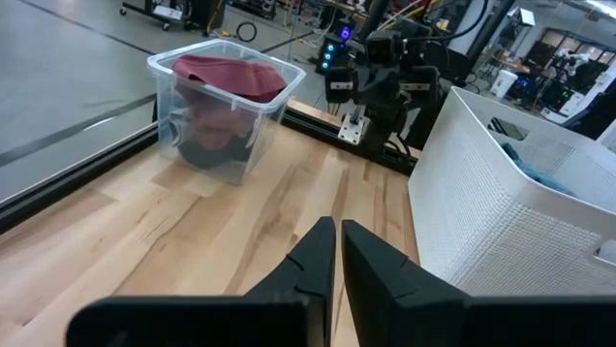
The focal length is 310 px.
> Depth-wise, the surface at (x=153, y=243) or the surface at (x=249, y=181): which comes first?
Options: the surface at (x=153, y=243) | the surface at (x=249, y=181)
the surface at (x=153, y=243)
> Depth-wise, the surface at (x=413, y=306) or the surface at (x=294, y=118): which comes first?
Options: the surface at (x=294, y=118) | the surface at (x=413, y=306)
the surface at (x=413, y=306)
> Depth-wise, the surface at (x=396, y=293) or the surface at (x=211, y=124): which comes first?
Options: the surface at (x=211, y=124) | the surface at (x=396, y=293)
the surface at (x=396, y=293)
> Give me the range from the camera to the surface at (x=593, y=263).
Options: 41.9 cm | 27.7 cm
27.7 cm
